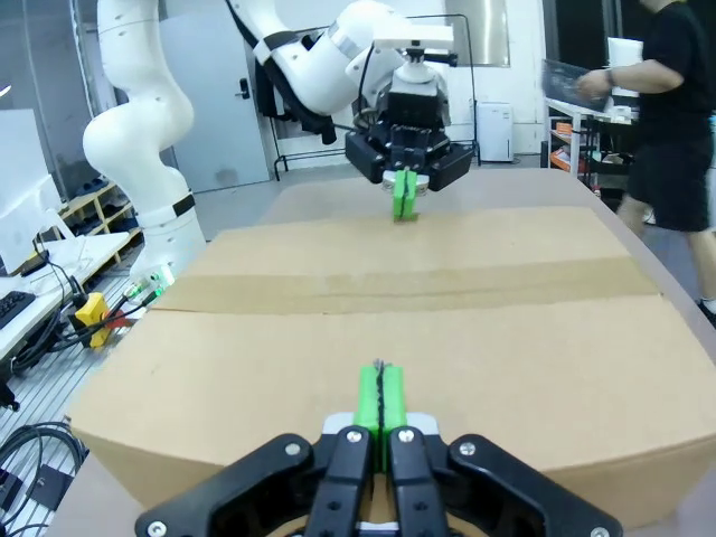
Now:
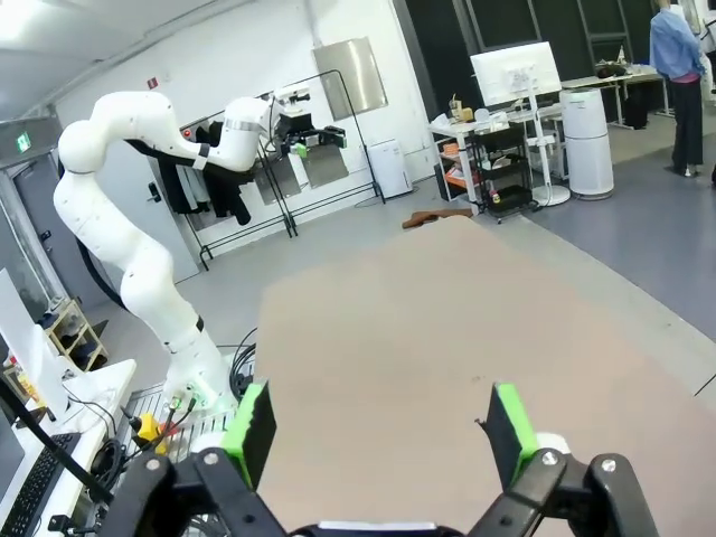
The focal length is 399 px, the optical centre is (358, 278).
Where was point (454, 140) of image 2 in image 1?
[570, 120]
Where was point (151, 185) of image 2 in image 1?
[243, 80]
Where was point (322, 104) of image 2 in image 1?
hidden
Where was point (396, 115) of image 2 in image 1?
[515, 80]
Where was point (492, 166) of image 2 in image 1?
[603, 159]
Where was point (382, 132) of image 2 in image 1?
[496, 92]
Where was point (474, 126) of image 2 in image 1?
[595, 112]
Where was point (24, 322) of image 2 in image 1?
[32, 167]
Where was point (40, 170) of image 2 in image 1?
hidden
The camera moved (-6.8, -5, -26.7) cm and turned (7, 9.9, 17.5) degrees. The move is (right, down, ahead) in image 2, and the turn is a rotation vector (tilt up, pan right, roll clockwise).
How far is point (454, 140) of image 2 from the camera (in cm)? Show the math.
In image 1: (570, 120)
Lens distortion: too large to triangulate
Estimated depth ≈ 328.6 cm
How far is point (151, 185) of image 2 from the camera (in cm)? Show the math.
In image 1: (243, 80)
Lens distortion: too large to triangulate
Estimated depth ≈ 361.3 cm
